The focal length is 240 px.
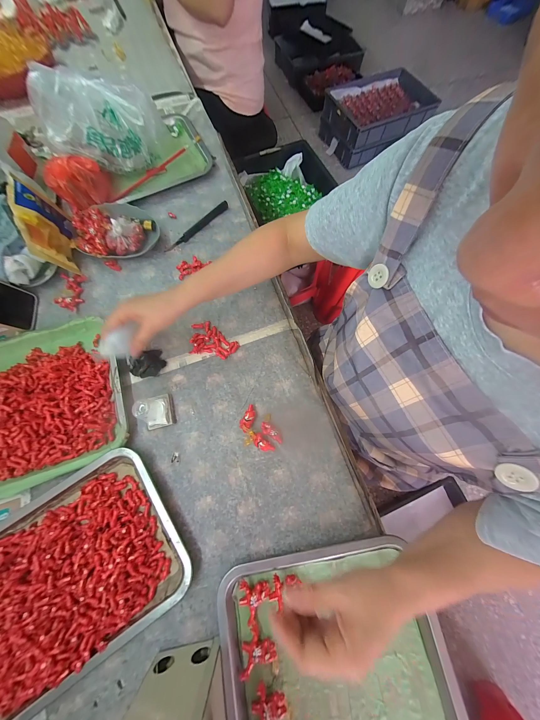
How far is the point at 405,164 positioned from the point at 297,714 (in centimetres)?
59.0

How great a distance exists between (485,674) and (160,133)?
1.877 meters

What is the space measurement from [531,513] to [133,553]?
425 millimetres

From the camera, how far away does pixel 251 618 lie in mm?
298

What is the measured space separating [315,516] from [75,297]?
1.804 ft

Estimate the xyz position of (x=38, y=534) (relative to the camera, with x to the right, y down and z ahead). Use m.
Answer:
(-0.316, 0.238, 0.321)

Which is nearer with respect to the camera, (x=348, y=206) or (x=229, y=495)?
(x=348, y=206)

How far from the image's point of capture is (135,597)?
300 mm

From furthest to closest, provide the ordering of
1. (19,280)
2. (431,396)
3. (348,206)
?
(19,280) > (348,206) > (431,396)

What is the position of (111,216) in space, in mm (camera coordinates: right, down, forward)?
(-318, -288, 472)

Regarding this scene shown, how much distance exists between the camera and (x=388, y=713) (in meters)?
0.275

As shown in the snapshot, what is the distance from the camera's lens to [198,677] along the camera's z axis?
0.822ft

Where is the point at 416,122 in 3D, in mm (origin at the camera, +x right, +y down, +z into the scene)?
(841, -1359, 1350)

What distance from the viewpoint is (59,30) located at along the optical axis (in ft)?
2.127

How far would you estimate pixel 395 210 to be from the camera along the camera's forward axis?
0.213m

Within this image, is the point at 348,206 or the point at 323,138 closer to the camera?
the point at 348,206

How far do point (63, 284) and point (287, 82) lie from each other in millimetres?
2008

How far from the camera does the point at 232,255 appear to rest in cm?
33.2

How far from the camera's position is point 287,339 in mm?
417

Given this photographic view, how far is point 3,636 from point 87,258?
555 millimetres

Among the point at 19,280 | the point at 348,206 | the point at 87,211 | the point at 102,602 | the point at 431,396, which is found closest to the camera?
the point at 431,396

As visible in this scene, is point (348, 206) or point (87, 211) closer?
point (348, 206)

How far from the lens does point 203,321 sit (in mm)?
427
